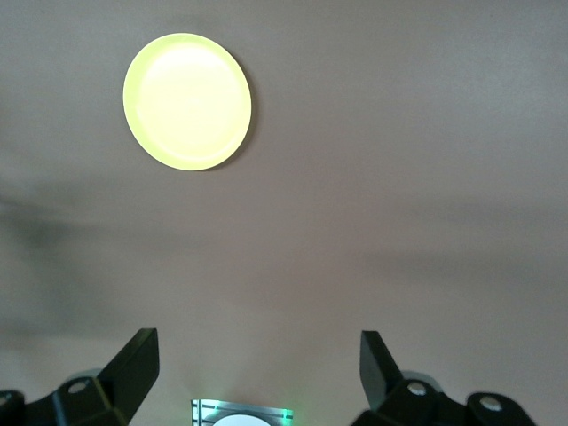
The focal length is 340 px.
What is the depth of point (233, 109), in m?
0.491
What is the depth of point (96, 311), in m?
0.613
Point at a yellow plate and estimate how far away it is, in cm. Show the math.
Position in the image: (188, 101)
Edge pixels: (138, 53), (235, 150)
Size in pixels = sqrt((235 - 138)^2 + (150 - 53)^2) = 137 px
Physical size: about 18.6 cm
Distance = focal length * physical size / size in pixels = 340 * 18.6 / 137 = 46.2 cm
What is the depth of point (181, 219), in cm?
55.0
